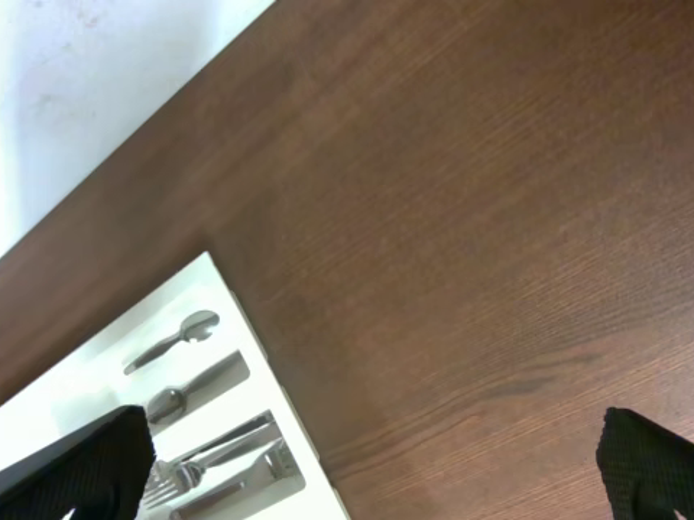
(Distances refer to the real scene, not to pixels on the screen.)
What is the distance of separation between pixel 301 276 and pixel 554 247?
0.724ft

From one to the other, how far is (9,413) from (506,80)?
598 millimetres

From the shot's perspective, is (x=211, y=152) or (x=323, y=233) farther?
(x=211, y=152)

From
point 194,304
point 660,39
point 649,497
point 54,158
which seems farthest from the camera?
point 54,158

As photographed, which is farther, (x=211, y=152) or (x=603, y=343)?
(x=211, y=152)

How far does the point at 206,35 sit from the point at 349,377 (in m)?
0.349

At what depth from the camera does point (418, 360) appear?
0.396m

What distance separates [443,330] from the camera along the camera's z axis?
0.388 metres

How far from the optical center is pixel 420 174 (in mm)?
397

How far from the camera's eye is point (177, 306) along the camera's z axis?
0.451 metres

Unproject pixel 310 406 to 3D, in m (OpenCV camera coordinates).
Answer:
(-0.033, 0.135, 0.434)

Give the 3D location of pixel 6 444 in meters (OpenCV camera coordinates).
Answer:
(-0.368, 0.200, 0.524)

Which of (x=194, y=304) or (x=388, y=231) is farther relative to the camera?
(x=194, y=304)

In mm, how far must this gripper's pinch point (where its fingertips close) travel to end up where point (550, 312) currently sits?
304

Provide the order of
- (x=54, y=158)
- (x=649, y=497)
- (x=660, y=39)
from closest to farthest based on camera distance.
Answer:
(x=649, y=497) < (x=660, y=39) < (x=54, y=158)

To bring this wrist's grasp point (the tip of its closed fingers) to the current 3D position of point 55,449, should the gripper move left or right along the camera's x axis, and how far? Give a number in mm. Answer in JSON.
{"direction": "left", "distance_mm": 50}

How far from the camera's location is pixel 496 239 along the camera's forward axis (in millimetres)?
372

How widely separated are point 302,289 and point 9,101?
29.7 centimetres

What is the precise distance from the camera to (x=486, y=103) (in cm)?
37.6

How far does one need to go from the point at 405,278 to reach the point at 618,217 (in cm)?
17.1

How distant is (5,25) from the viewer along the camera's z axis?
13.84 inches

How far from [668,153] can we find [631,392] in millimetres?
177

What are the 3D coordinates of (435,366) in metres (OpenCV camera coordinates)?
(0.075, 0.089, 0.391)

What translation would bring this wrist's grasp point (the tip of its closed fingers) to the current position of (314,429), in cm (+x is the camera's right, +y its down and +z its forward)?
(-3.4, 12.1, 33.8)

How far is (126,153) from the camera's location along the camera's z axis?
1.715 feet

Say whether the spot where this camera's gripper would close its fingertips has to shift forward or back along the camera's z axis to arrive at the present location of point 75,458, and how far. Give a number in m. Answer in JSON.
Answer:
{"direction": "back", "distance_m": 0.020}

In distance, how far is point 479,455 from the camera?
376 millimetres
